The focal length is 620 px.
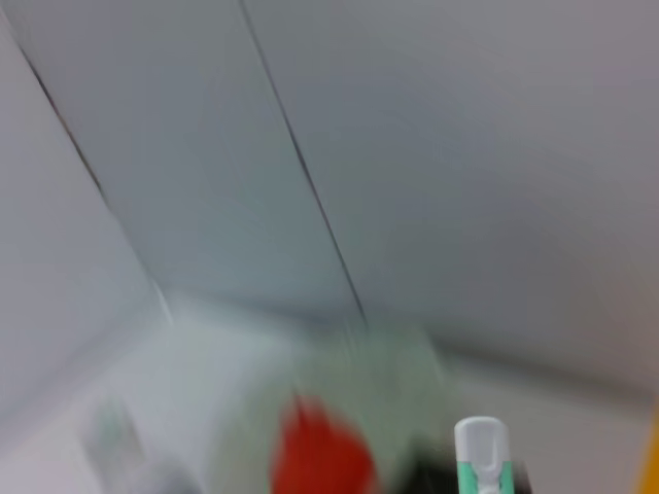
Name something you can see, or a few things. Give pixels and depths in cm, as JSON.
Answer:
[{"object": "red fruit", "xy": [320, 453], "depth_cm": 47.3}]

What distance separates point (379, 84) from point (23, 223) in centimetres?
55.6

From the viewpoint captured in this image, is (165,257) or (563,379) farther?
(165,257)

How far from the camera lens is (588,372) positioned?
1.671ft

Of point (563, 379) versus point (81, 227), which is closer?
point (563, 379)

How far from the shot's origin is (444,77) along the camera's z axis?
47.3 cm

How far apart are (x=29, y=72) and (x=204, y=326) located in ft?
1.314

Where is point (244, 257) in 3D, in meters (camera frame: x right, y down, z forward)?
(-0.117, 0.012, 0.796)

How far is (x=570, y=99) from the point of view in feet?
1.375

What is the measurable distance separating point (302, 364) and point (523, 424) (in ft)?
0.750

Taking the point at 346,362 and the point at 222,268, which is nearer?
the point at 346,362

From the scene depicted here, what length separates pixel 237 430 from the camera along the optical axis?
58.3cm

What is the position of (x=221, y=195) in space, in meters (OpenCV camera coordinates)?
(-0.137, -0.064, 0.747)

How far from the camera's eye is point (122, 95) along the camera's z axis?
745 millimetres

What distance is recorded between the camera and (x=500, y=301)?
560mm

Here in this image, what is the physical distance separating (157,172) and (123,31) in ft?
0.607

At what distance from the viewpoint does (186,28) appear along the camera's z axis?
2.028ft

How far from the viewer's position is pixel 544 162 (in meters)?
0.457
